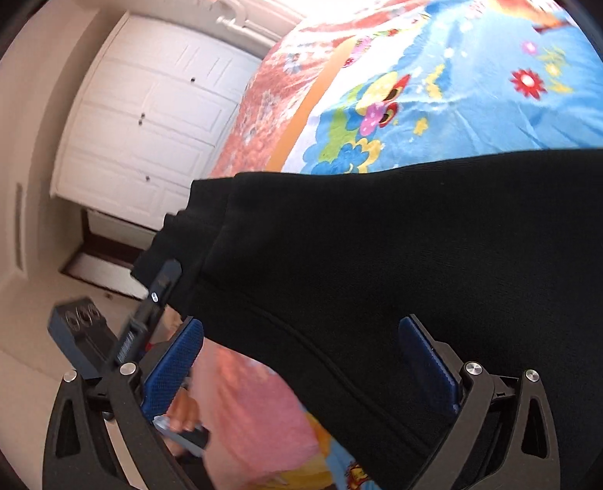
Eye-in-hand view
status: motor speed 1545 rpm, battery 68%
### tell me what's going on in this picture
a gripper with blue pads is by a piece of black fabric over a colorful printed sheet, with a hand and another black gripper-like device at the left and a white cabinet in the background.

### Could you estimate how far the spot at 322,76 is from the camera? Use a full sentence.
Looking through the camera, the spot at 322,76 is about 45.4 centimetres away.

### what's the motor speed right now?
the motor speed is 1545 rpm.

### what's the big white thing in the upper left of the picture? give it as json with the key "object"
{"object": "white cabinet with paneled doors"}

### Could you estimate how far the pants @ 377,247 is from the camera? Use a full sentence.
The camera sees the pants @ 377,247 at a depth of 17.1 centimetres.

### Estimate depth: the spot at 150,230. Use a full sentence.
From the lens, the spot at 150,230 is about 189.7 centimetres away.

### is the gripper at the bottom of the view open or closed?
it's open

